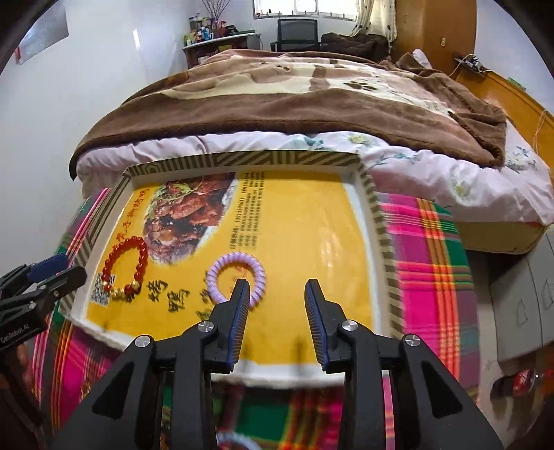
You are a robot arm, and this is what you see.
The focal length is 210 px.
I want to know how far the spot at column 216, row 405 is from the camera. Use cm. Reply in plain English. Estimated at 12.1 cm.
In this picture, how far from the camera is the spot at column 241, row 135 in cm? Reply in plain English. Somewhere near 41.1 cm.
What's the camera's distance to the spot at column 376, row 280 in cm? Reply in plain English. I'd say 17.0 cm.
Give me the depth of the spot at column 219, row 317. Use cm. Reply in plain English. The spot at column 219, row 317 sits about 8.7 cm away.
Taking the spot at column 442, row 318 as the closer one, how much farther is the spot at column 349, row 170 in cm? Reply in plain English. Just about 9.9 cm.
What distance is the spot at column 377, row 269 from the camera at in cm? Reply in plain English. Approximately 17.2 cm.
